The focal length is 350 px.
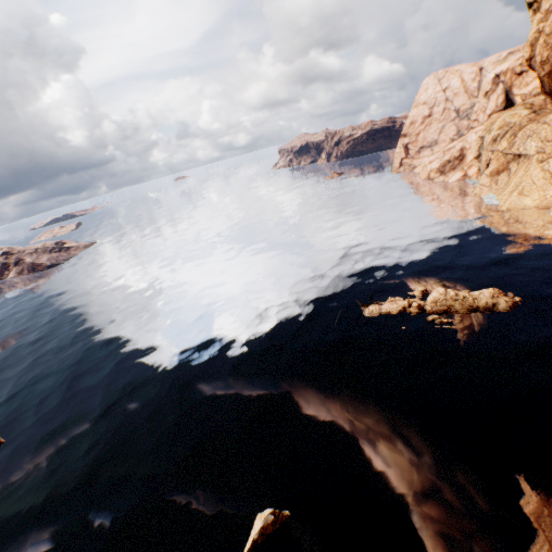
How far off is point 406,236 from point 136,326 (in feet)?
171

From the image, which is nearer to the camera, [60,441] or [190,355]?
[60,441]

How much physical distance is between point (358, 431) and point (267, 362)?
49.5ft

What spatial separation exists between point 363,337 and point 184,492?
78.8ft

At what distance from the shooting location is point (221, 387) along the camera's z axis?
40392 millimetres

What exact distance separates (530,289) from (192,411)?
41.6 m

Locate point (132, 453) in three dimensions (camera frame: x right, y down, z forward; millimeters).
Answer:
(-14042, 17440, 35112)

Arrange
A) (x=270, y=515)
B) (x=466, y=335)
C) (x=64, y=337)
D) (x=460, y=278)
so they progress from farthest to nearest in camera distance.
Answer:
(x=64, y=337), (x=460, y=278), (x=466, y=335), (x=270, y=515)

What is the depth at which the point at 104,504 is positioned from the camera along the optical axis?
3069 centimetres

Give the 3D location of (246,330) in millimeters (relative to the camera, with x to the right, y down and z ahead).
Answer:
(-4164, 7861, 50244)

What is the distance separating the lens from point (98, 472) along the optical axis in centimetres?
3420

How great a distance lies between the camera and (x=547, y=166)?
200 ft

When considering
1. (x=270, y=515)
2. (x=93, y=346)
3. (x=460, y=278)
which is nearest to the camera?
(x=270, y=515)

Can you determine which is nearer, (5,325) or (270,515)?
(270,515)

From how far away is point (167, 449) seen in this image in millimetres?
34262

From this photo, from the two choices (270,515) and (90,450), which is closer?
(270,515)

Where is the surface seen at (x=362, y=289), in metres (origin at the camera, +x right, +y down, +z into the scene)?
(13.05, 2.03, 51.58)

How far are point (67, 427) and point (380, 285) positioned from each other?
144 ft

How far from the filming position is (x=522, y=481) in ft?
73.9

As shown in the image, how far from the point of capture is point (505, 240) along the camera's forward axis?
52.9 metres

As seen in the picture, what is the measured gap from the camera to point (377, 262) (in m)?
58.6

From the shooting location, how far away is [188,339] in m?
52.6

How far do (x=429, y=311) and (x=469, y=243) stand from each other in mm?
21385
